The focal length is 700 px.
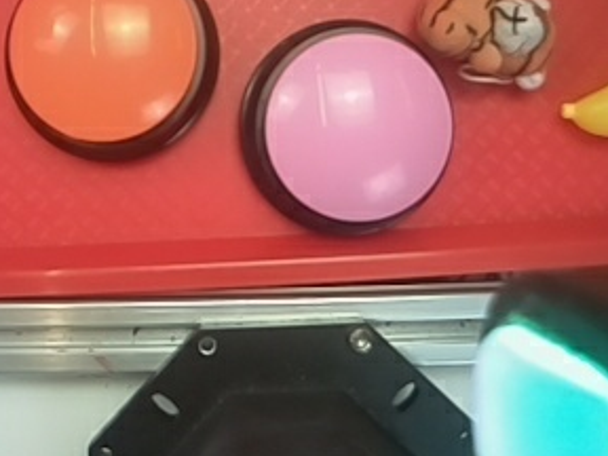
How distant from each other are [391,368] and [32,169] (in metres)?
0.165

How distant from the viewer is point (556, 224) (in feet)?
1.022

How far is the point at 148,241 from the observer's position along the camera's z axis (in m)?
0.292

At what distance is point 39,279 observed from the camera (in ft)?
0.899

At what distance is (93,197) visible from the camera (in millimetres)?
286

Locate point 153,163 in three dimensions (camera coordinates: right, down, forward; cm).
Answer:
(-6.3, -2.6, 28.9)

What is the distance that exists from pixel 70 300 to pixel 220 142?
9.0cm

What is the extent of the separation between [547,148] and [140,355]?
19.6 centimetres

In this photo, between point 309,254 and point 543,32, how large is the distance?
0.420ft

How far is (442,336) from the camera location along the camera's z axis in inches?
12.10

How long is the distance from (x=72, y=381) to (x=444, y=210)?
0.172 meters

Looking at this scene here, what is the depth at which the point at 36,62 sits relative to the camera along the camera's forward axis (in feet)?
0.812

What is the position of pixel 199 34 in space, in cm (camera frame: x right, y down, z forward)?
(-3.9, -7.3, 25.7)

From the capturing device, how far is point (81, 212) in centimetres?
28.6

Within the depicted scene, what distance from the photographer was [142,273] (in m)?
0.279

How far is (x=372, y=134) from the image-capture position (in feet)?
0.869

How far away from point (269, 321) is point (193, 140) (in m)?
0.081

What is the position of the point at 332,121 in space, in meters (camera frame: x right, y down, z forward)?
(0.011, -0.040, 0.263)
